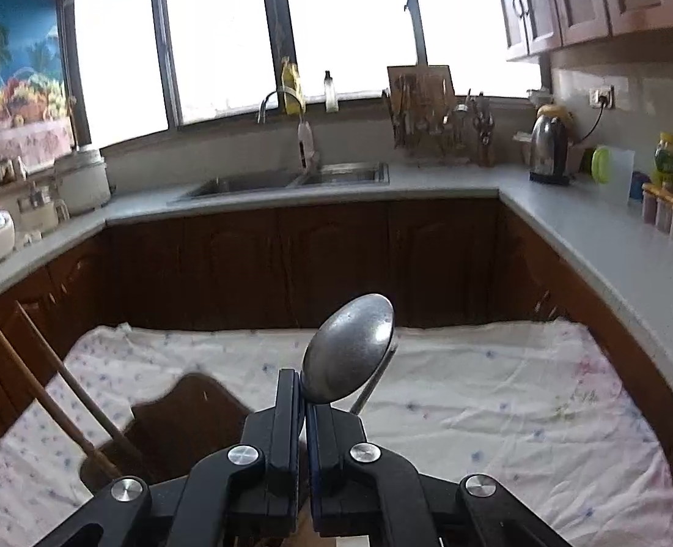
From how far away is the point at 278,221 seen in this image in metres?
1.212

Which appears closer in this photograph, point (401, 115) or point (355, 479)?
point (355, 479)

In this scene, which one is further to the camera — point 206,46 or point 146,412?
point 206,46

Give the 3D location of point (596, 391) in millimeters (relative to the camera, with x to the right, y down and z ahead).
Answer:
(316, 136, 355)

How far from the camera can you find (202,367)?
0.473 m

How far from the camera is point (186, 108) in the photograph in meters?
1.788

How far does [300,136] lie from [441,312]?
89.1cm

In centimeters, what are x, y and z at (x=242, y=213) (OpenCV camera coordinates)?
(-30.7, -19.8, 120.9)

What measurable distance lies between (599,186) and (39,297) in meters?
1.762

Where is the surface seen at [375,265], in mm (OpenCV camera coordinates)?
(127, -27, 1241)

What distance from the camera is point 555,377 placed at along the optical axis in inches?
15.32

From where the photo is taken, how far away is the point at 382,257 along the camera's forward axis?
122.6 centimetres

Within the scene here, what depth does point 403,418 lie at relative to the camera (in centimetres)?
37.7

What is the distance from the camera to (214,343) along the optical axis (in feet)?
1.688

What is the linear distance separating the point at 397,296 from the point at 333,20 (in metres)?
1.348

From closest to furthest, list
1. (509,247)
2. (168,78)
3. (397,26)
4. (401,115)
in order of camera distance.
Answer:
(509,247)
(401,115)
(397,26)
(168,78)

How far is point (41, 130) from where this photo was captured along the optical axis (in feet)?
4.913

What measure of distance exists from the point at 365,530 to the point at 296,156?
5.680 feet

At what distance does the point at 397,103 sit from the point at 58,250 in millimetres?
1361

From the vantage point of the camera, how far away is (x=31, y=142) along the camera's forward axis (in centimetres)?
143.6

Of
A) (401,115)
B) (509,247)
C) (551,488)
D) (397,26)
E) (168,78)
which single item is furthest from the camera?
(168,78)

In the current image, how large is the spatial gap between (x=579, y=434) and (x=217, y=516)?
1.304ft
